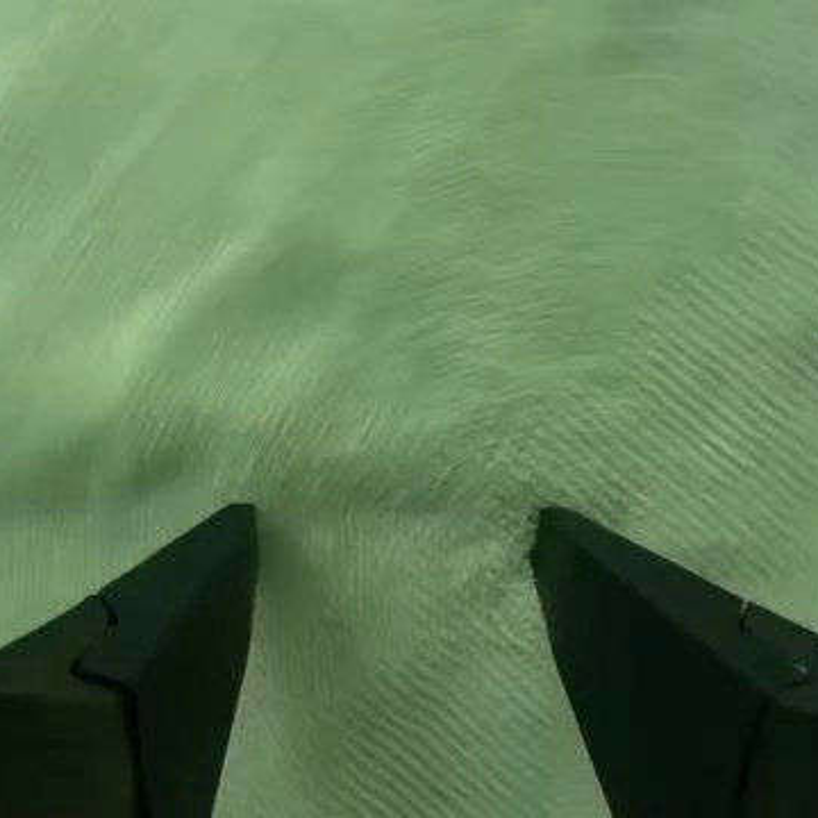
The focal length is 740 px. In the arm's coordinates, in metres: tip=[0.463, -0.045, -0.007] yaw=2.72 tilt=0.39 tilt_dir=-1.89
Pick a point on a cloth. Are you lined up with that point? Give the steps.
Cloth: pixel (394, 528)
Going straight down, the gripper lands at: (412, 545)
Offset right in the picture: about -0.004 m
Offset up in the picture: about 0.004 m
Picture right, in the arm's axes = (cos(yaw), sin(yaw)) = (cos(2.72), sin(2.72)) = (-0.912, 0.409)
Picture up, in the arm's axes = (-sin(yaw), cos(yaw)) = (-0.409, -0.912)
Move = offset right * picture right + offset up * picture up = -0.004 * (-0.912, 0.409) + 0.004 * (-0.409, -0.912) = (0.002, -0.005) m
New position = tip + move = (0.463, -0.045) + (0.002, -0.005) = (0.465, -0.050) m
Length of the move = sqrt(0.002^2 + (-0.005)^2) = 0.005 m
Lined up (within 0.02 m)? 0.005 < 0.02, so yes
